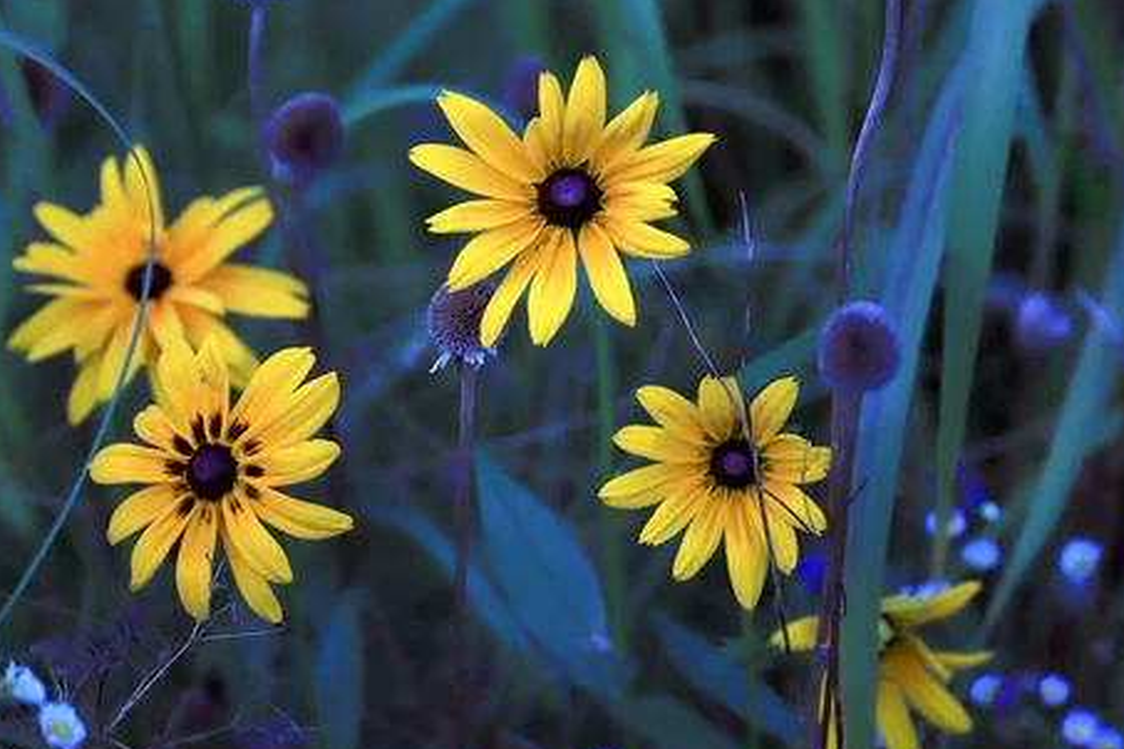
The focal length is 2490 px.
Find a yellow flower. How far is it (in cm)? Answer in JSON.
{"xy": [172, 286], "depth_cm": 55.8}
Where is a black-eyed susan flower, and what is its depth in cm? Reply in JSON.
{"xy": [559, 199], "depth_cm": 47.5}
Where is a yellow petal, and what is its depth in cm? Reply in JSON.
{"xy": [470, 172], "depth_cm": 47.5}
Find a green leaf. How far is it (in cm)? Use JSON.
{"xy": [544, 574], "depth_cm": 54.8}
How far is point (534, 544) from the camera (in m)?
0.549
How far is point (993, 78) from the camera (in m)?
0.508
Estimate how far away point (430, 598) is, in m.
0.694
